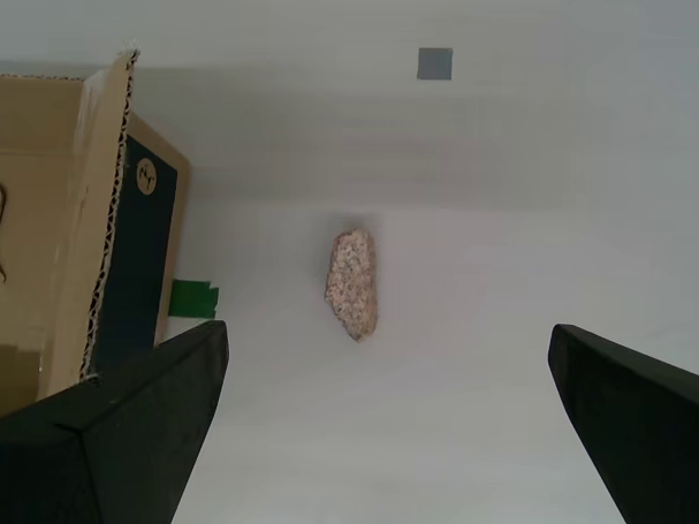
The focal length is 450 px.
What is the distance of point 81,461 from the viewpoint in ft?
0.189

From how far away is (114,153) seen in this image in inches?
6.21

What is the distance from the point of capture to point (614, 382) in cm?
8.3

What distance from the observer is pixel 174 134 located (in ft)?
1.089

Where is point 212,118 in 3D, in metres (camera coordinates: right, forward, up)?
(-0.102, 0.331, 0.108)

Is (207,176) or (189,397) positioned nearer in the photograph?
(189,397)

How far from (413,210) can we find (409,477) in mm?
176

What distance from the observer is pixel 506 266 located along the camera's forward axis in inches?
11.73

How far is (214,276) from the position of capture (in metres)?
0.312

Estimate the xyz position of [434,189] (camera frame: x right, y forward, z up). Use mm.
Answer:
(60, 309, 50)

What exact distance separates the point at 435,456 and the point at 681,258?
0.207 meters

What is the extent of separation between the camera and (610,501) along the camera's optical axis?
27.2 cm

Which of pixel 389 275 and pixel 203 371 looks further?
pixel 389 275

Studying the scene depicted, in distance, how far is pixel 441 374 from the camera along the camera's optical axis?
0.291m

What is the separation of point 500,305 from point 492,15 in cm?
21.2

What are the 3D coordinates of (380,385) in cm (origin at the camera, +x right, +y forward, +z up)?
(2.1, 29.3, -8.1)

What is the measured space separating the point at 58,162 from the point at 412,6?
28.9cm

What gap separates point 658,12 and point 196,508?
469mm

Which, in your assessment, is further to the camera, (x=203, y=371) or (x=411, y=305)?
(x=411, y=305)

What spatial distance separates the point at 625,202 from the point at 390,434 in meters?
0.222

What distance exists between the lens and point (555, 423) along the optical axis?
281 millimetres
